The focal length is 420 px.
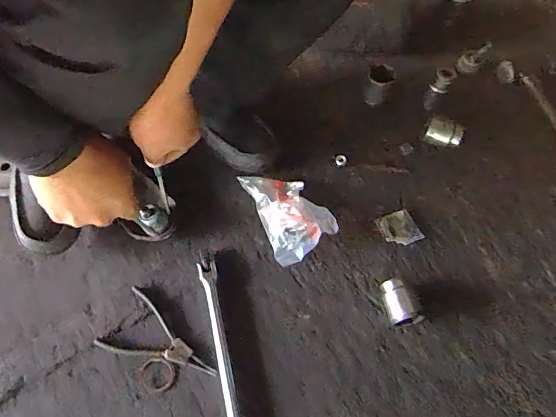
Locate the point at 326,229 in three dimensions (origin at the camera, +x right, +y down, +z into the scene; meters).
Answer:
(0.072, 0.032, 0.628)

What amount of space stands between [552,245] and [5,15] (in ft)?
2.484

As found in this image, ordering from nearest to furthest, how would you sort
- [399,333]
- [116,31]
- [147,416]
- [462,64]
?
[116,31] < [147,416] < [399,333] < [462,64]

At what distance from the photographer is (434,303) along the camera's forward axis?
0.620m

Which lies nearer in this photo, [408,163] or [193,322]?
[193,322]

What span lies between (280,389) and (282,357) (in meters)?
0.042

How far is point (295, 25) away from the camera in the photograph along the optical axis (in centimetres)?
42.0

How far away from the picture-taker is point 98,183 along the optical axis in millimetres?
415

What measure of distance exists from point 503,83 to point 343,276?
1.706ft

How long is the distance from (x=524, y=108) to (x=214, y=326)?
69.5 centimetres

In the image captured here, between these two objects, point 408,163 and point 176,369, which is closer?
point 176,369

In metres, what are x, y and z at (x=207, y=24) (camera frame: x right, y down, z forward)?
(-0.059, -0.152, 0.342)

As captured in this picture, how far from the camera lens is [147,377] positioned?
562 mm

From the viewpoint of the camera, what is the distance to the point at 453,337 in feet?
1.973

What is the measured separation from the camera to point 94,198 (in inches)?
16.29

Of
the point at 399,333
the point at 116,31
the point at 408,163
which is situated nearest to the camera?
the point at 116,31

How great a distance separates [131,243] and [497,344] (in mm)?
558

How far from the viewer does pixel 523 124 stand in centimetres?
80.6

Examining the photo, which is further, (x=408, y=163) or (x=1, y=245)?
(x=408, y=163)

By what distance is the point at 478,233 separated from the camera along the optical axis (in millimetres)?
684

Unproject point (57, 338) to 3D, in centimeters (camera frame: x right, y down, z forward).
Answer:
(-31.5, 18.5, 58.2)

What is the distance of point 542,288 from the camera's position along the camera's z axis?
2.121 feet

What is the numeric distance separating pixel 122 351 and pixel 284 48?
0.455 m
